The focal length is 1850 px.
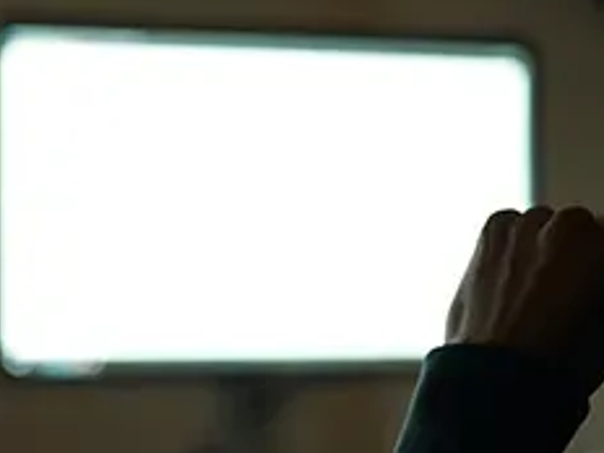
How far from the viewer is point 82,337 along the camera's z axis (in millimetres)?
1672

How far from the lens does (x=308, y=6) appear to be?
83.6 inches

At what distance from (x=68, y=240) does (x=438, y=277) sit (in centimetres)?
38

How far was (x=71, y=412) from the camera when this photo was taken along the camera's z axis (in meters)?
1.95

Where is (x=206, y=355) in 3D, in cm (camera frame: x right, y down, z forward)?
(-9, 12, 172)

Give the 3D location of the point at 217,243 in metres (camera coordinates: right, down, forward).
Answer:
(-0.08, 0.02, 1.71)

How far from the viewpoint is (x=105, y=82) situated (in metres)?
1.69

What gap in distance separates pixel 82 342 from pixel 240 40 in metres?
0.32

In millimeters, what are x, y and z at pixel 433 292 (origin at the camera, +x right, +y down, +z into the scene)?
(128, 65, 1814)

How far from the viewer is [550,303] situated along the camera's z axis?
100cm

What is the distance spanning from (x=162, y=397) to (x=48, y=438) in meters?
0.14

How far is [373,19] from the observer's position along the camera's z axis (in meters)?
2.16

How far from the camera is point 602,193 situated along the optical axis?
2021 millimetres

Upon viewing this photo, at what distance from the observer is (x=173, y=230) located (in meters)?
1.70

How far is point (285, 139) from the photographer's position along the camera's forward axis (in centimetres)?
175

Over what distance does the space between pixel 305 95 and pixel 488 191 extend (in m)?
0.22

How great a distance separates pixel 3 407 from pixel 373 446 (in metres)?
0.47

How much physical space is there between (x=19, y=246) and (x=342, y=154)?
0.33 meters
